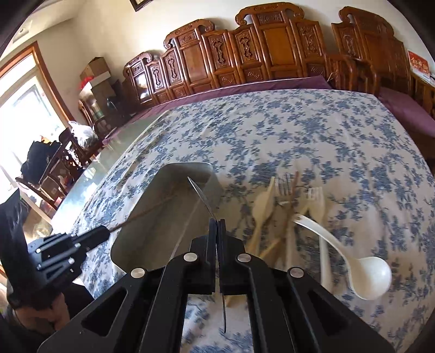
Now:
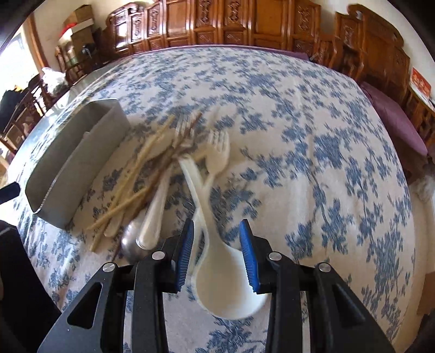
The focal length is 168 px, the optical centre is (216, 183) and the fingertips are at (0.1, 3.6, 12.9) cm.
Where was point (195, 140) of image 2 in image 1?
[294, 196]
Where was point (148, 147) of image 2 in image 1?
[264, 209]
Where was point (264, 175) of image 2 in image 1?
[350, 213]
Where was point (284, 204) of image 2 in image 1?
[366, 230]
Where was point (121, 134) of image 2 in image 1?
[218, 197]
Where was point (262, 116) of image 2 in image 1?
[331, 163]
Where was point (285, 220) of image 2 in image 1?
[370, 240]
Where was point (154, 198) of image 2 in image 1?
[288, 249]
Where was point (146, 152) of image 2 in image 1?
[264, 213]
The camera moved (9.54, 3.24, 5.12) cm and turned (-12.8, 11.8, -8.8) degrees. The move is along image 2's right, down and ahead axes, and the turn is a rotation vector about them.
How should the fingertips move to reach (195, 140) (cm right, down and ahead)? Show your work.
Same point in image 1: (294, 196)
Lens distortion: too large to triangulate
Estimated depth ≈ 21.0 cm
Right of the camera = (x − centre x) × depth ÷ focal length = (195 − 216) × 21.0 ÷ 168 = -2.6 cm
Down from the camera = (y − centre y) × depth ÷ focal length = (140 − 183) × 21.0 ÷ 168 = -5.4 cm
From the fingertips = (right, down, depth) − fingertips = (-2.6, -5.4, 21.0) − (0.1, 3.6, 12.9) = (-2.7, -9.0, 8.1) cm
Would closing now pinch that exact spot? no
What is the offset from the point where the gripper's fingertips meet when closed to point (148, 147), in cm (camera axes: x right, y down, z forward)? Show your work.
Same point in image 1: (264, 209)
Lens distortion: too large to triangulate
Estimated depth ≈ 19.2 cm
Right of the camera ≈ -8.4 cm
Down from the camera ≈ -4.5 cm
From the fingertips = (right, down, depth) − fingertips = (-8.4, -4.5, 19.2) − (0.1, 3.6, 12.9) = (-8.5, -8.1, 6.3) cm
Would closing now pinch that exact spot? no
